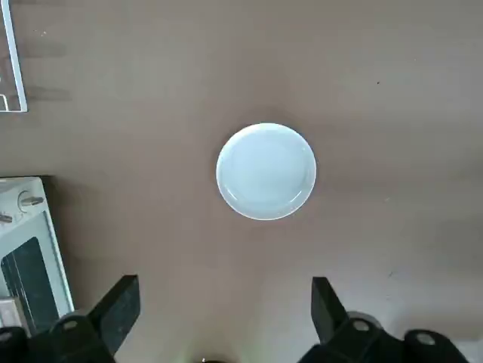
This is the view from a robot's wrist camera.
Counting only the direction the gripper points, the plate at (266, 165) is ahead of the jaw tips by 0.410 meters.
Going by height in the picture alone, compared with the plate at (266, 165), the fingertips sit lower.
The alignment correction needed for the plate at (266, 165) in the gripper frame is 0.045 meters to the right and 0.037 meters up.
